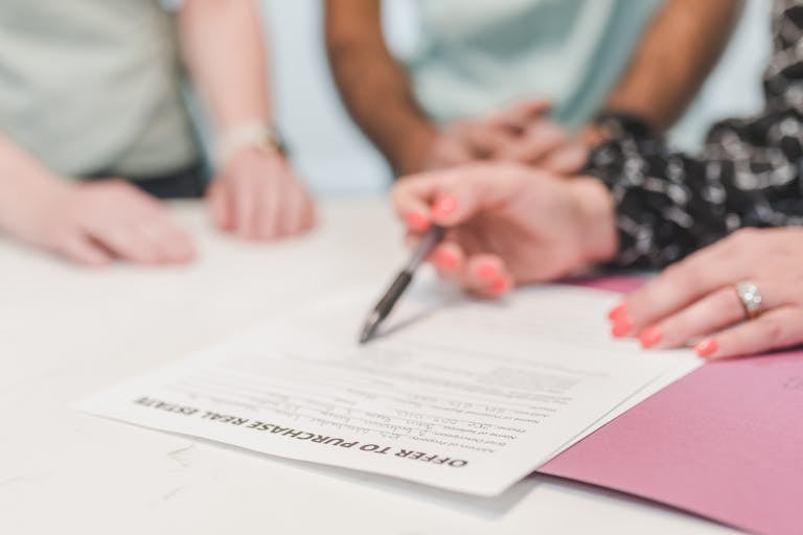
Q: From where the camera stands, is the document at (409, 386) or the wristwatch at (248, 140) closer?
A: Going with the document.
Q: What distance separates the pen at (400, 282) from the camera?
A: Approximately 81.6 cm.
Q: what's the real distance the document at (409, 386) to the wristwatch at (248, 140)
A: Around 46.0 cm.
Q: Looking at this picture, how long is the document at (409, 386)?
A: 30.9 cm.
